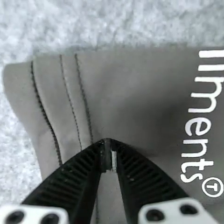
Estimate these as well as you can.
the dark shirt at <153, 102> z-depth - 0.11 meters
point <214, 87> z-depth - 0.10 meters
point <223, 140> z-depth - 0.12 meters
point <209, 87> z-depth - 0.10 meters
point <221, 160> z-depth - 0.12 meters
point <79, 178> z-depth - 0.09 meters
